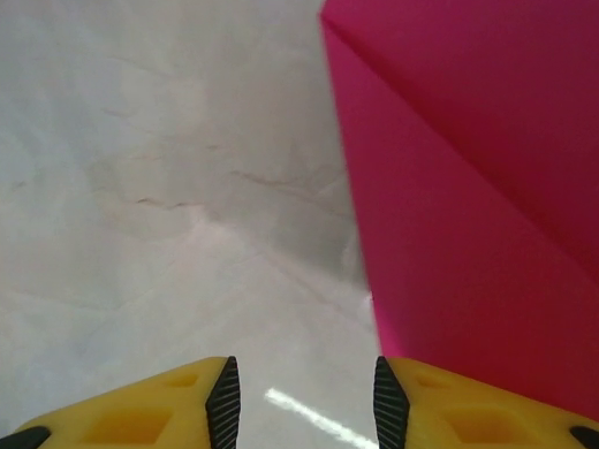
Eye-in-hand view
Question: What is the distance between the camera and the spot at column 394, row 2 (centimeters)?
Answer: 9.0 cm

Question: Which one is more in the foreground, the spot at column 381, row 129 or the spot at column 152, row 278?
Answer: The spot at column 381, row 129

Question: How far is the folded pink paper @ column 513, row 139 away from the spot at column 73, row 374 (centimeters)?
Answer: 19.6 cm

